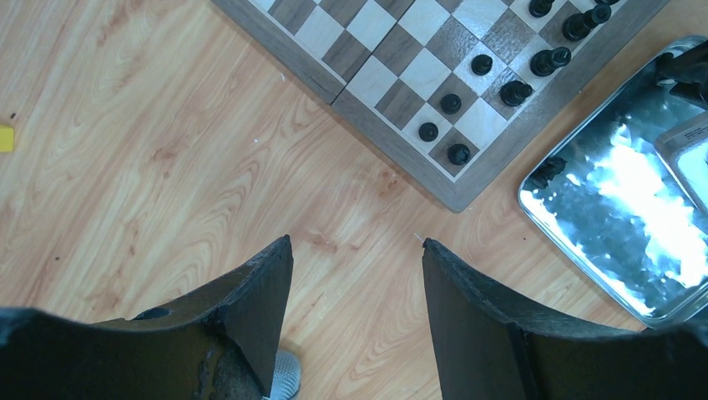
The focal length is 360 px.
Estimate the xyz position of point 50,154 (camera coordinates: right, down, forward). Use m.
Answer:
(-0.325, -0.051, 0.374)

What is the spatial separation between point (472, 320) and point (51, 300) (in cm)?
51.0

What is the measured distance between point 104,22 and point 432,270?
394mm

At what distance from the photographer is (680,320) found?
1.059 ft

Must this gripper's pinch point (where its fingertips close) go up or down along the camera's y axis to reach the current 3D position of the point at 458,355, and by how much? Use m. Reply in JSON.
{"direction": "down", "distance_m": 0.023}

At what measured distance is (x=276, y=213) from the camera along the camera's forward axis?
1.170 feet

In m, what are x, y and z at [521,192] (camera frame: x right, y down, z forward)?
(0.142, -0.010, 0.317)

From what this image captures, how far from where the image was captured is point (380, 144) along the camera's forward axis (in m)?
0.305

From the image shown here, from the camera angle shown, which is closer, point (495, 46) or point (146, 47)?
point (495, 46)

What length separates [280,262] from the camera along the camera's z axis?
4.84 inches

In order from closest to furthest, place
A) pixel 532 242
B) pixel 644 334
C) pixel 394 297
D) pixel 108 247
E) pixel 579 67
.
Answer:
pixel 644 334 → pixel 579 67 → pixel 532 242 → pixel 394 297 → pixel 108 247

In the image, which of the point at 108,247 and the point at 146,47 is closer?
the point at 146,47

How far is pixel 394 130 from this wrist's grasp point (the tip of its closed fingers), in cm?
17.4

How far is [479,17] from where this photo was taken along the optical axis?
0.907 ft

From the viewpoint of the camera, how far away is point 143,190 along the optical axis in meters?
0.369

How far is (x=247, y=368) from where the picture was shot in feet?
0.289

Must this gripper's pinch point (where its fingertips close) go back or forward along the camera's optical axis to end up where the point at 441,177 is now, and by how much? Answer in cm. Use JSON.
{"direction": "forward", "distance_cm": 15.6}

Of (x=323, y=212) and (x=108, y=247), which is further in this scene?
(x=108, y=247)

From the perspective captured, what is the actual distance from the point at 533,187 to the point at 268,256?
0.272 metres

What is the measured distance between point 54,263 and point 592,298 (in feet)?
1.851

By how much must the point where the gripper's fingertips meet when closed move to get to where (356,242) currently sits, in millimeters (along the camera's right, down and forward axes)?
(-2, 20, 203)

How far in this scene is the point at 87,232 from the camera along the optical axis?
0.387m

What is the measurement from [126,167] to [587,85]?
1.438 feet

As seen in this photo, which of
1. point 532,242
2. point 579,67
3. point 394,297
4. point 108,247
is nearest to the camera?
point 579,67

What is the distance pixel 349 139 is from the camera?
33.3cm

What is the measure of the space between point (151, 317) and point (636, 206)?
36.7cm

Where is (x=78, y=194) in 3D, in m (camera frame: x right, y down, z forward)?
(-0.299, -0.010, 0.379)
